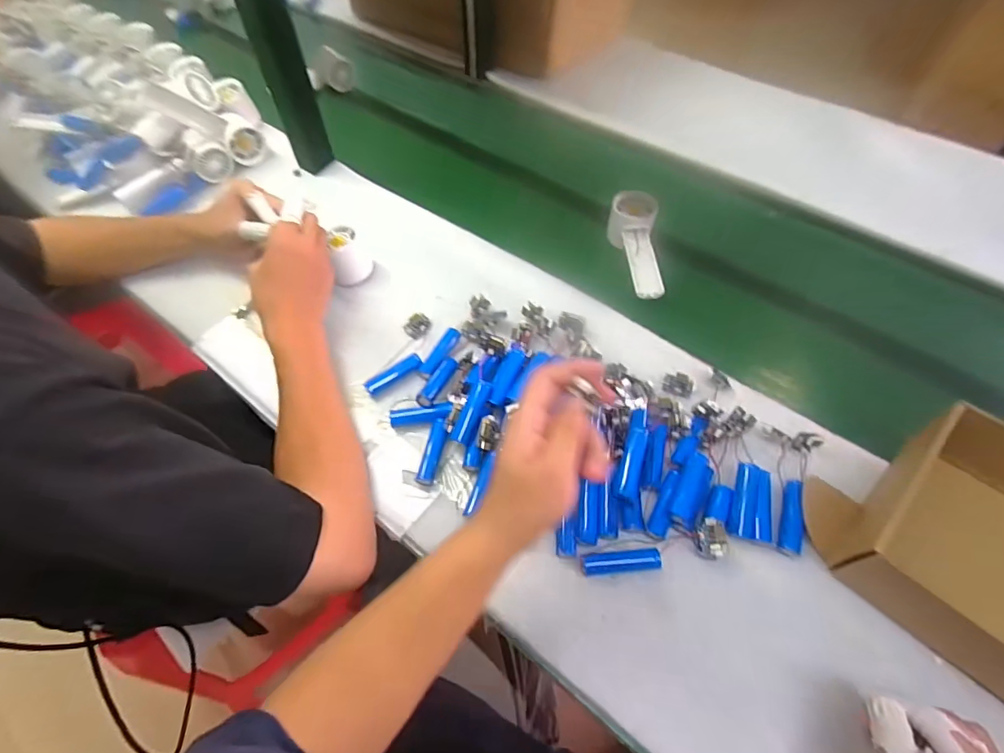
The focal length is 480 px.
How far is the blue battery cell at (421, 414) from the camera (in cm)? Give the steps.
Endpoints: (389, 420), (452, 411)
Actual size: about 6.5 cm
Size in pixels = sqrt((452 - 389)^2 + (420 - 411)^2) = 64 px
Depth = focal length * actual size / size in pixels = 480 * 6.5 / 64 = 48.8 cm
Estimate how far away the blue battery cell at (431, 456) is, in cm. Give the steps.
Endpoints: (443, 419), (423, 486)
Actual size: about 7.0 cm
Size in pixels = sqrt((443 - 423)^2 + (486 - 419)^2) = 70 px
Depth = focal length * actual size / size in pixels = 480 * 7.0 / 70 = 48.0 cm
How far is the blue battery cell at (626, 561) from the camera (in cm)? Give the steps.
Endpoints: (580, 565), (661, 558)
Actual size: about 7.0 cm
Size in pixels = sqrt((661 - 580)^2 + (565 - 558)^2) = 81 px
Depth = focal length * actual size / size in pixels = 480 * 7.0 / 81 = 41.5 cm
